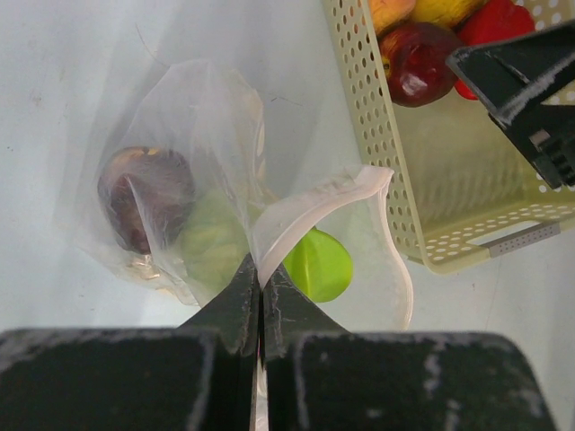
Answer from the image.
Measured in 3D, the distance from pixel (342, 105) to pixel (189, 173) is 17.3cm.
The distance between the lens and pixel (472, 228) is 40.6cm.
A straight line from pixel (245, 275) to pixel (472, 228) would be 35.1cm long.
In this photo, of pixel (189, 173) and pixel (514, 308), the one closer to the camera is pixel (189, 173).
